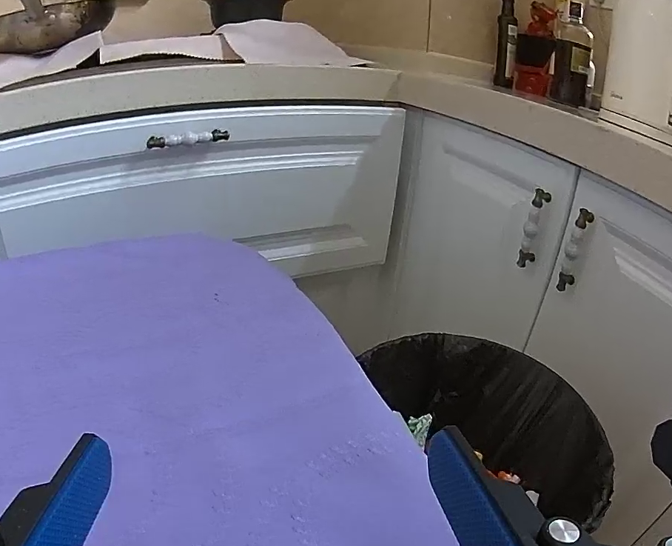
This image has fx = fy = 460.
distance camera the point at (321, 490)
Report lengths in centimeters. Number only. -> 21.2
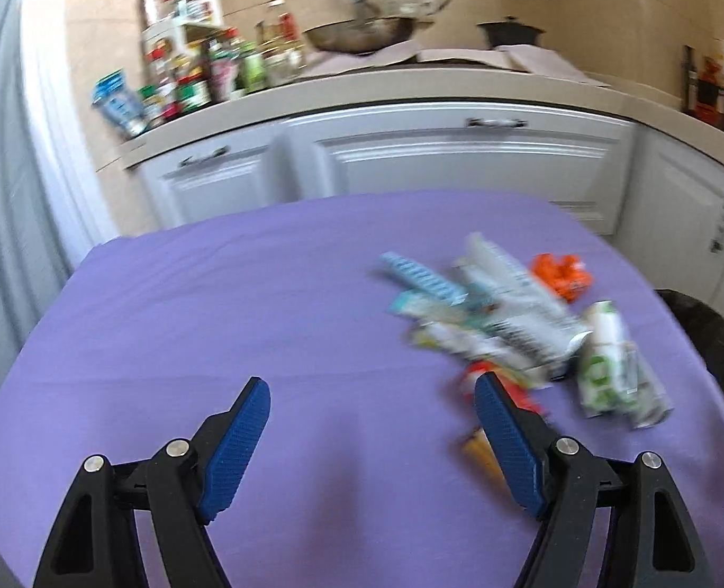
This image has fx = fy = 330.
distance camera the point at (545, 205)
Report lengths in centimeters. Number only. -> 37.0
